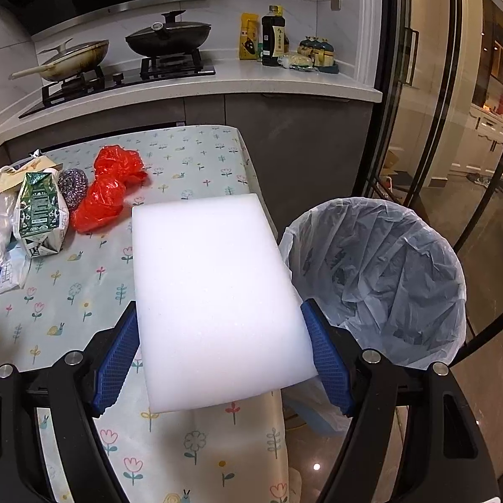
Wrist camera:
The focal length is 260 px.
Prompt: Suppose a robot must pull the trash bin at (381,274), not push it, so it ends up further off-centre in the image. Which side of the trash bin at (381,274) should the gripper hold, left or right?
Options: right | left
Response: right

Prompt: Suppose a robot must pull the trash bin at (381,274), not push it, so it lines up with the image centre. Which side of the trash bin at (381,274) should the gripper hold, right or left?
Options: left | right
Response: left

